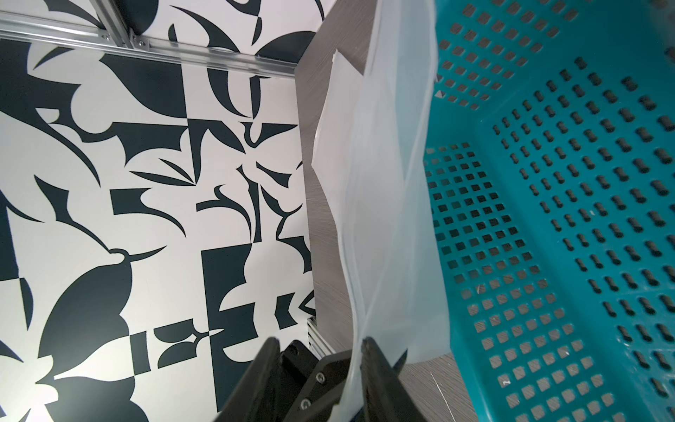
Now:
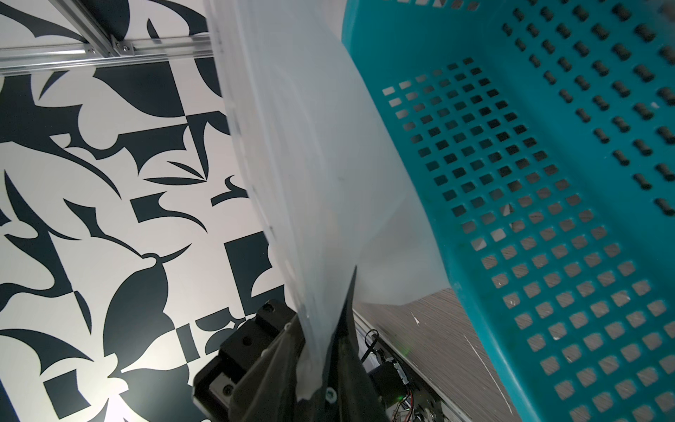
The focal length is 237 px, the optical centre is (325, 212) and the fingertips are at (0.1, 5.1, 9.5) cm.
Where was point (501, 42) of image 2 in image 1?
[491, 137]
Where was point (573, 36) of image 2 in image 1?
[542, 149]
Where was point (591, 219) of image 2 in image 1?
[554, 301]
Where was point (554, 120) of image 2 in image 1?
[524, 205]
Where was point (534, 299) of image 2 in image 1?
[512, 363]
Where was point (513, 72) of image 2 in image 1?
[498, 162]
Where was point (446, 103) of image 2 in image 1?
[447, 175]
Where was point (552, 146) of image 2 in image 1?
[521, 224]
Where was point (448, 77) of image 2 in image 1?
[449, 154]
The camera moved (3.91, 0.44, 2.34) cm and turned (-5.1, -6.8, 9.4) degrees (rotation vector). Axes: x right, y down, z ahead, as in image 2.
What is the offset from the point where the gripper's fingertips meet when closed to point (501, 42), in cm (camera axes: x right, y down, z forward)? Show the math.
In image 1: (491, 137)
Lens distortion: small, but non-square pixels can throw off triangulation
Depth by eye ≈ 17.4 cm
Right of the camera ≈ 13.0 cm
Down from the camera ≈ -11.7 cm
From the fingertips = (right, down, depth) − fingertips = (13.0, -11.7, 17.4) − (0.1, 5.1, 9.5) = (12.9, -16.8, 7.9) cm
Between the fingers? no
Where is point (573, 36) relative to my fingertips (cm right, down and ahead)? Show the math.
In image 1: (542, 149)
Lens distortion: small, but non-square pixels can throw off triangulation
Depth by eye ≈ 14.1 cm
Right of the camera ≈ 14.9 cm
Down from the camera ≈ -9.8 cm
From the fingertips = (right, down, depth) − fingertips = (14.9, -9.8, 14.1) − (0.1, 5.1, 9.5) = (14.8, -14.9, 4.6) cm
Between the fingers? no
